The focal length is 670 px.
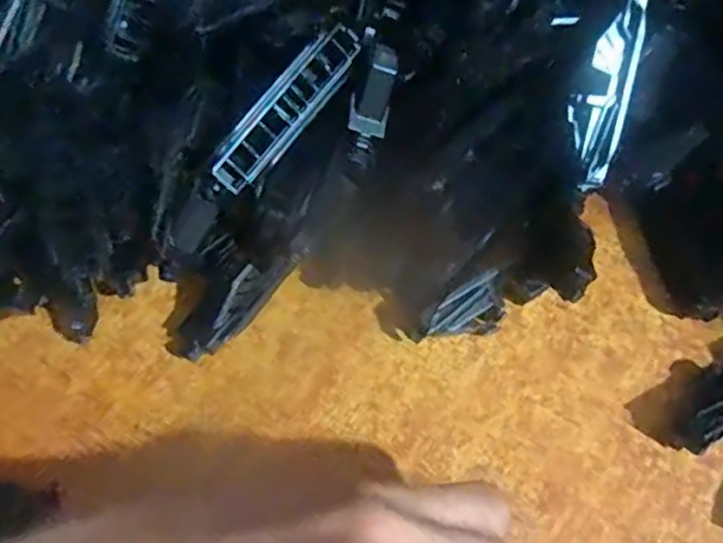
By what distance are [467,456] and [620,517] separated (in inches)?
2.16

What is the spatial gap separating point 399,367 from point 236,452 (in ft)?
0.214

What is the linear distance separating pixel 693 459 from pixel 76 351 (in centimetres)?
22.8

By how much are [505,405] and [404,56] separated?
0.137m

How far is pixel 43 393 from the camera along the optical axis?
248 millimetres

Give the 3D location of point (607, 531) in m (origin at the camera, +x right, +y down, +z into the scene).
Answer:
(0.084, 0.088, 0.227)

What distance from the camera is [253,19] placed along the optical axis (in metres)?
0.258

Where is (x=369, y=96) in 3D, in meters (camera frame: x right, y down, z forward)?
(0.003, -0.067, 0.254)

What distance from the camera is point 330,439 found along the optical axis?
24.2 centimetres

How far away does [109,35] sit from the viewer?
0.257 meters

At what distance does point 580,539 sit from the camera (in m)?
0.226

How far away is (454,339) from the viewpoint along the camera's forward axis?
26.0 cm

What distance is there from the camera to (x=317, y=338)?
0.854ft

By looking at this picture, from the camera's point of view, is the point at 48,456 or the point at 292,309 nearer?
the point at 48,456

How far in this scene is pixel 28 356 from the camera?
25.4 centimetres

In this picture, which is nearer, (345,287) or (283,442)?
(283,442)

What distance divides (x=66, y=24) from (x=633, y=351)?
0.252 metres

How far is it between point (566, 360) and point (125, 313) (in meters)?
0.169

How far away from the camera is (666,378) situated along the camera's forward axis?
254mm

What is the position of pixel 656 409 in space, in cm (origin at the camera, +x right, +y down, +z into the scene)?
(11.1, 5.2, 24.8)
